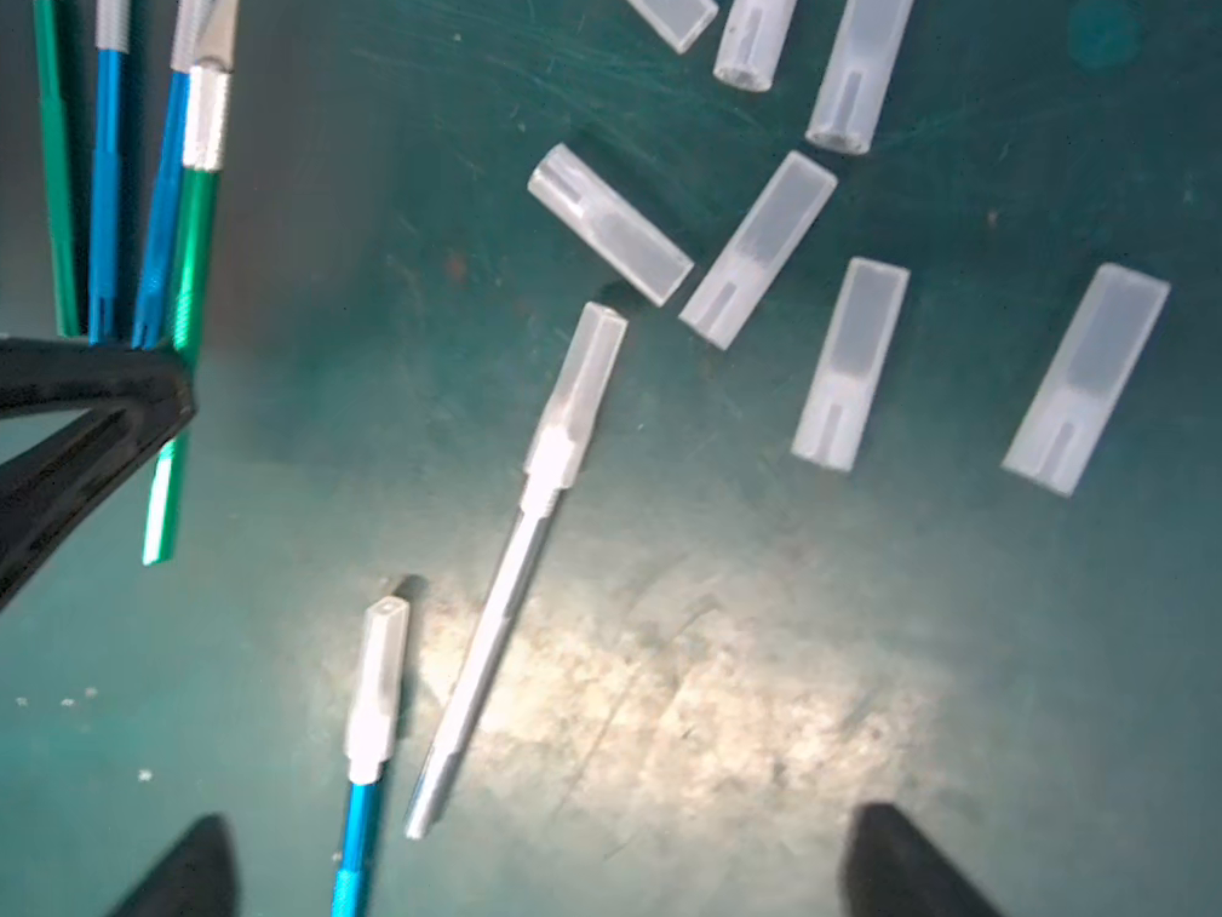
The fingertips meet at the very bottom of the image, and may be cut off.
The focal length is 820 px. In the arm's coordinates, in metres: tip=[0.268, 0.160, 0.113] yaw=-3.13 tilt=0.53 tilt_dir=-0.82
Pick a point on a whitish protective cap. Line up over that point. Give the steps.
Whitish protective cap: pixel (1125, 297)
Going straight down, the gripper lands at: (693, 603)
Error right in the picture ≈ 0.081 m
Error up in the picture ≈ 0.065 m
Picture right, in the arm's axes = (cos(yaw), sin(yaw)) = (cos(-3.13), sin(-3.13)) = (-1.000, -0.012)
Picture up, in the arm's axes = (-sin(yaw), cos(yaw)) = (0.012, -1.000)
Move = error right × picture right + error up × picture up = 0.081 × (-1.000, -0.012) + 0.065 × (0.012, -1.000) = (-0.080, -0.066) m
Goal = tip + move = (0.268, 0.160) + (-0.080, -0.066) = (0.188, 0.094) m
Distance to move = √((-0.080)² + (-0.066)²) = 0.104 m
Lined up before the move (within 0.02 m)? 0.104 ≥ 0.02, so no
